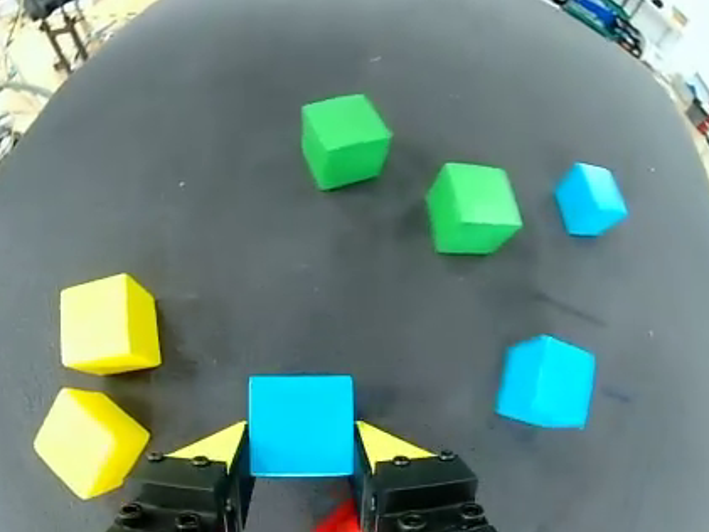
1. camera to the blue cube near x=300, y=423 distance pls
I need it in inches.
around 3.9 inches
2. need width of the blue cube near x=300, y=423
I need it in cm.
around 3.1 centimetres
